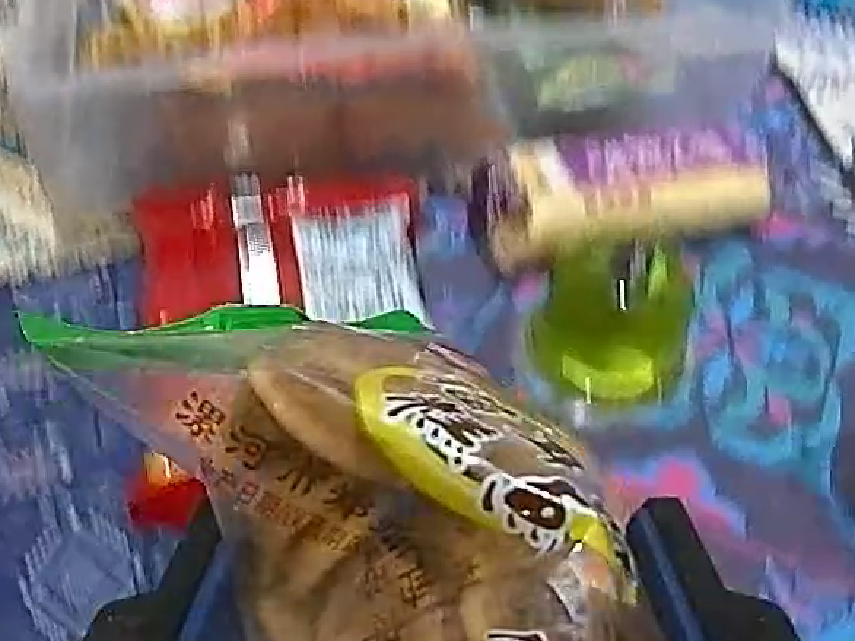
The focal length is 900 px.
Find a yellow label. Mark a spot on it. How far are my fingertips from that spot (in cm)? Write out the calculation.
Where the fingertips would meet: at (442, 525), depth: about 13.1 cm
Yellow label: at (483, 457), depth: about 10.5 cm
Forward = object depth - fingertip depth = 10.5 - 13.1 = -2.6 cm
Right of the fingertips: about 0.5 cm
Down from the fingertips: about -1.5 cm
Total distance = sqrt(forward^2 + right^2 + down^2) = sqrt((-2.6)^2 + 0.5^2 + (-1.5)^2) = 3.0 cm
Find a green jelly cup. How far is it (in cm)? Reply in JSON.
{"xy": [613, 321], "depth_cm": 24.9}
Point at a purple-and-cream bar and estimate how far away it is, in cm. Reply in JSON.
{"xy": [635, 197], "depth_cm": 28.6}
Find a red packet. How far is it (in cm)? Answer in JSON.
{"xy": [285, 256], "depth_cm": 24.8}
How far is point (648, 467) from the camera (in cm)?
24.3
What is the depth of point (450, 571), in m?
0.101
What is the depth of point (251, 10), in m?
0.257
